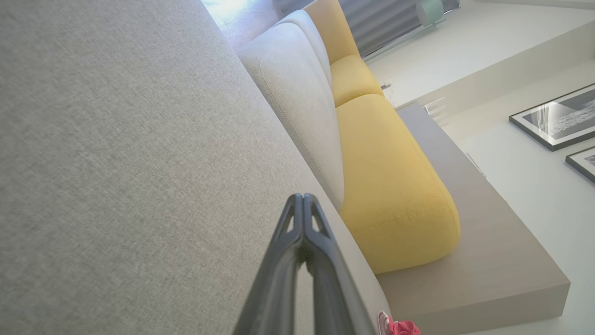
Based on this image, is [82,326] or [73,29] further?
[73,29]

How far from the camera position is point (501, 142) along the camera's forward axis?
1.464 meters

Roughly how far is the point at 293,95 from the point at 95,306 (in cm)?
62.2

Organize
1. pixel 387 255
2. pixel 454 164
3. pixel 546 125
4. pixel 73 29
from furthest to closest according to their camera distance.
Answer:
pixel 546 125, pixel 454 164, pixel 387 255, pixel 73 29

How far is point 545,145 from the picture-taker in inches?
50.45

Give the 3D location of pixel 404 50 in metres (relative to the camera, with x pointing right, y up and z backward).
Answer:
(1.270, 1.385, -2.844)

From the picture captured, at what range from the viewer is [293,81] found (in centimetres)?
70.6

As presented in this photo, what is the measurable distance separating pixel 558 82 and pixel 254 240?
2429mm

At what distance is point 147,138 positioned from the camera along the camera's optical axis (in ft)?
0.569

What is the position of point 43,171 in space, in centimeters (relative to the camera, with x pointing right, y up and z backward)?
(-12.8, -0.2, -11.6)

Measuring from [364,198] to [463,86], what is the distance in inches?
60.68

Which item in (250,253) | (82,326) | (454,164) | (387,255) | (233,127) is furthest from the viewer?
(454,164)

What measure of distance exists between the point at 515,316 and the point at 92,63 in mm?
1217

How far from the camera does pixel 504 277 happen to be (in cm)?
71.9

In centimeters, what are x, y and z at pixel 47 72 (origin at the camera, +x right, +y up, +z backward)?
(-14.3, 5.5, -13.2)

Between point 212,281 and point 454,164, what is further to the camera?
point 454,164

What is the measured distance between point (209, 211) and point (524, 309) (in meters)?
1.075

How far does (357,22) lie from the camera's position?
3290 millimetres

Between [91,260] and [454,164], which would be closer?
[91,260]

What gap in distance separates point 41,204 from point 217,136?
5.86 inches

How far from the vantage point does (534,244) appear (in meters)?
0.740

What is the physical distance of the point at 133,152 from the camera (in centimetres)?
16.1

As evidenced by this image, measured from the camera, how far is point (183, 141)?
0.202 m
